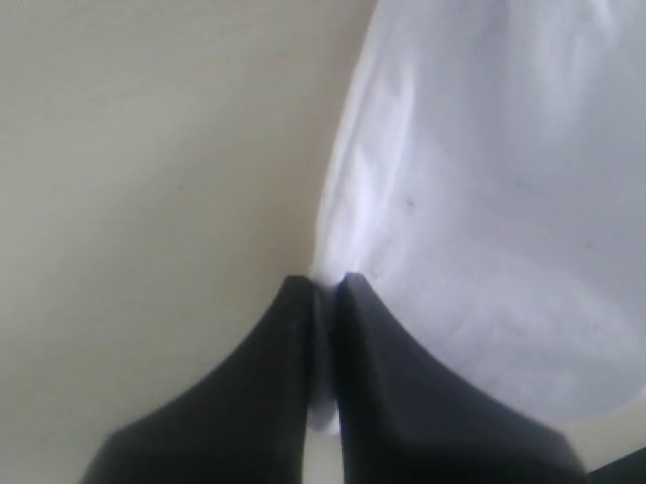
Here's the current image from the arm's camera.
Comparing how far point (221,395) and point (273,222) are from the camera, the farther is point (273,222).
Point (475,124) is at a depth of 0.140 m.
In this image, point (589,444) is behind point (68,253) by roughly 0.068 m.
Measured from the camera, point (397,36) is 0.131 m away.
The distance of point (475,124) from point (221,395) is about 0.105 m.
